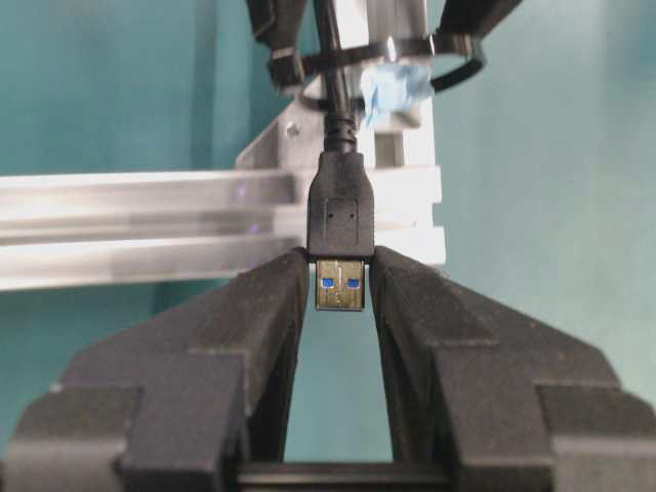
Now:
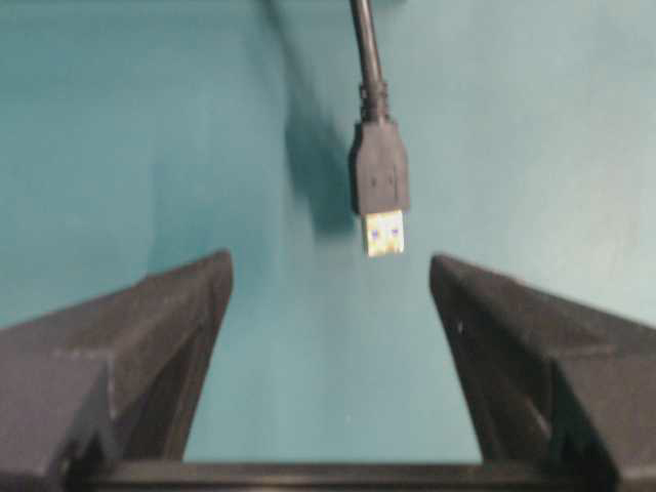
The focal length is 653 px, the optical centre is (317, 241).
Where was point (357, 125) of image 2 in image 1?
moved
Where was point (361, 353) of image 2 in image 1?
out of view
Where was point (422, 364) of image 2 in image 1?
out of view
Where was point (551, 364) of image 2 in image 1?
on the gripper
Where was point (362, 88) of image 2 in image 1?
moved
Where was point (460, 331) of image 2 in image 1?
on the gripper
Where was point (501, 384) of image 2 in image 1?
on the gripper
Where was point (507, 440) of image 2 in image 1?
on the gripper
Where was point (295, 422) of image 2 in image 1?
out of view
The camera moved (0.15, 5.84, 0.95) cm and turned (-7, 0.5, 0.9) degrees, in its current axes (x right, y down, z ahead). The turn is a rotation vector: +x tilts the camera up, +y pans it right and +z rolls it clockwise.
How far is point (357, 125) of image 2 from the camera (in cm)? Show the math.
Match in image 1: it moved, so can't triangulate
Depth ≈ 18.0 cm
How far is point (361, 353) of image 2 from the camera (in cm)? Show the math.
Match in image 1: out of view, so can't triangulate
Depth ≈ 21.7 cm
